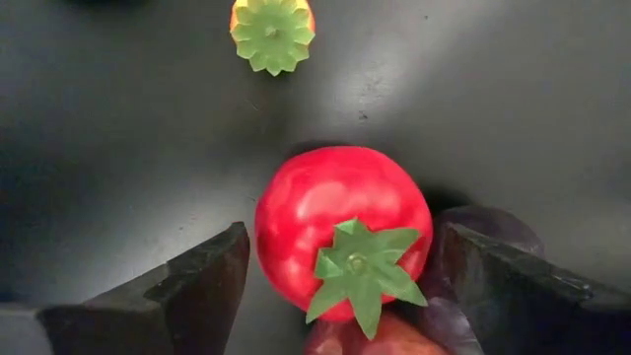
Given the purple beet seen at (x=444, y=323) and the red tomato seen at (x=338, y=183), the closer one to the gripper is the red tomato.
